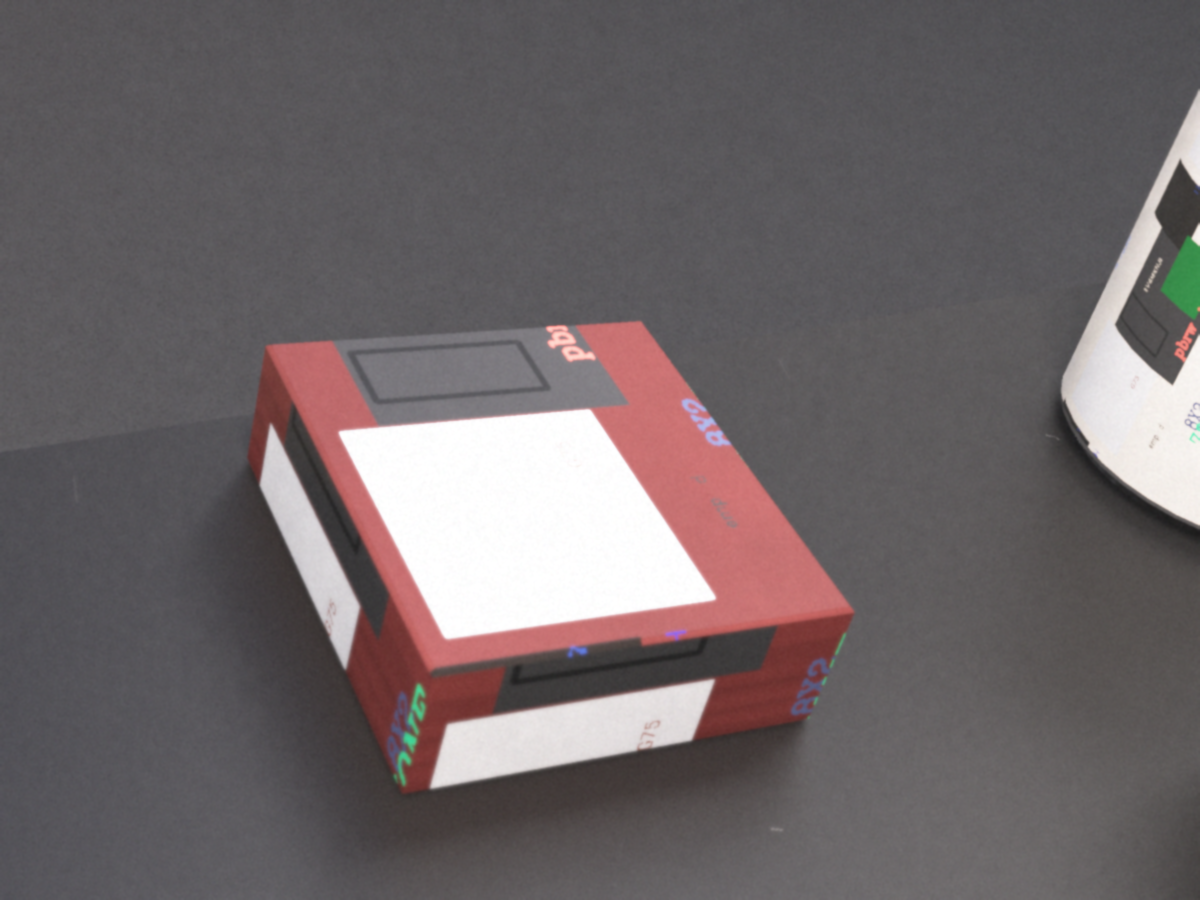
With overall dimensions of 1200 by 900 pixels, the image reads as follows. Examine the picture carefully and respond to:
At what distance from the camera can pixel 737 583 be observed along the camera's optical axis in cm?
31.0

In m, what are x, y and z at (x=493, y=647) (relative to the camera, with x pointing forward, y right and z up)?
(0.284, -0.016, -0.030)

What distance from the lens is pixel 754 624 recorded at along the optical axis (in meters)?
0.303

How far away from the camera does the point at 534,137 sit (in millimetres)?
2048

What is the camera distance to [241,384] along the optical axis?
1583mm

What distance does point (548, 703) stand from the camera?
0.293 metres

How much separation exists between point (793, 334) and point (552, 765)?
0.154 metres

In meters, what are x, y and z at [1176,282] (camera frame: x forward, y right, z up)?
(0.383, 0.116, 0.034)

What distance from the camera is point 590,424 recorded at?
33.5 cm

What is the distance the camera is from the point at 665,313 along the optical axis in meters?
1.830

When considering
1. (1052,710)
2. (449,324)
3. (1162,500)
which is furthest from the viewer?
(449,324)

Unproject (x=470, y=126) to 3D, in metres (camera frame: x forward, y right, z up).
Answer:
(2.033, -0.139, 0.347)

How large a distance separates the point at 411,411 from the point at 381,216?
1.547 m

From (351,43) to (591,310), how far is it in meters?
0.525

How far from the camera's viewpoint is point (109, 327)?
160.1 centimetres

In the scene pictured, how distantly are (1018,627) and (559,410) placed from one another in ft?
0.328

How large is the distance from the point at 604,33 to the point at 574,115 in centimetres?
23.3

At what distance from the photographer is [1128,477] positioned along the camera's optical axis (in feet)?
1.317

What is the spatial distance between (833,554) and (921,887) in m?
0.081

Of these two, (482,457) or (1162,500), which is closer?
(482,457)

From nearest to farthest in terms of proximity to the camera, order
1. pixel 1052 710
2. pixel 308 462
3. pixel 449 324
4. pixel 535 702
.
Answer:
1. pixel 535 702
2. pixel 308 462
3. pixel 1052 710
4. pixel 449 324
